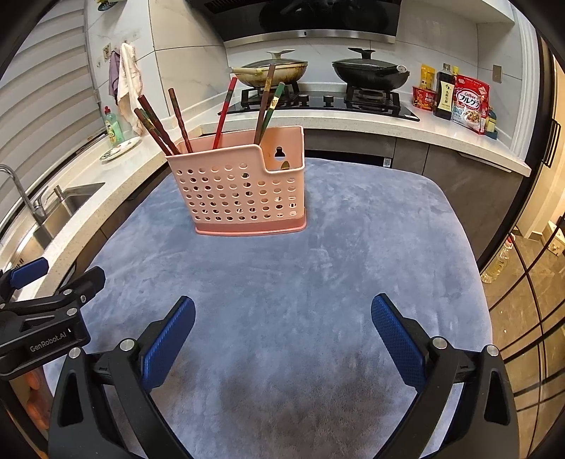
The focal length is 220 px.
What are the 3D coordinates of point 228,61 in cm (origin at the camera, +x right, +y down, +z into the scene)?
(-32.5, -102.3, 94.3)

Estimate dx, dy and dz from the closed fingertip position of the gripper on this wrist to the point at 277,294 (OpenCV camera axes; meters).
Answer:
(-0.009, 0.034, 0.137)

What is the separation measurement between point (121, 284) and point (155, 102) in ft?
2.47

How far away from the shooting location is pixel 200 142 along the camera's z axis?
0.29m

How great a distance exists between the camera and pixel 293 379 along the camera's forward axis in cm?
19.2

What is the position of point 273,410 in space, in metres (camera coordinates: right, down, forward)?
(-0.011, 0.174, 0.168)

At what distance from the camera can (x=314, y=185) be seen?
42.4 cm

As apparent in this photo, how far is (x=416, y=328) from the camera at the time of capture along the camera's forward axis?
0.08 metres

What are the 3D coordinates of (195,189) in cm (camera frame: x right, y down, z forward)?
(-12.5, -6.9, 28.9)

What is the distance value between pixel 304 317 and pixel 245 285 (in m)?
0.09

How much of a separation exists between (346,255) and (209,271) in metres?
0.20

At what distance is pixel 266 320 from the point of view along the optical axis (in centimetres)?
24.3

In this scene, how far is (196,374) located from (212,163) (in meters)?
0.25

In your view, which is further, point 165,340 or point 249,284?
point 249,284

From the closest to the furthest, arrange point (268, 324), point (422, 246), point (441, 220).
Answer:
point (268, 324) → point (422, 246) → point (441, 220)

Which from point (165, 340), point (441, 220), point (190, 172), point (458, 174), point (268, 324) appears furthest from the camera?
point (458, 174)

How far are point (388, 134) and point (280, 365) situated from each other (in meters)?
0.66

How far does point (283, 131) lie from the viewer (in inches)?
11.03

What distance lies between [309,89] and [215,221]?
1037mm

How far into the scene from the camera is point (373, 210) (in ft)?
1.18

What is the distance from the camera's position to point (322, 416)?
160 mm

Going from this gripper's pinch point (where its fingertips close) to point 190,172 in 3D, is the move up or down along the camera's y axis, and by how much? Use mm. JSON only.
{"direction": "up", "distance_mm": 124}

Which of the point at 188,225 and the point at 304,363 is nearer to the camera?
the point at 304,363

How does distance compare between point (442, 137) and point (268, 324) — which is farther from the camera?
point (442, 137)

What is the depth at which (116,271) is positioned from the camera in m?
0.30

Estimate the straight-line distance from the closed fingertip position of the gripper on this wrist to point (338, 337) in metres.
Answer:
0.13

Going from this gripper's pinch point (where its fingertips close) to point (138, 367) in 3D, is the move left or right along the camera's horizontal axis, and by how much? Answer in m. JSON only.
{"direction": "left", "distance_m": 0.056}
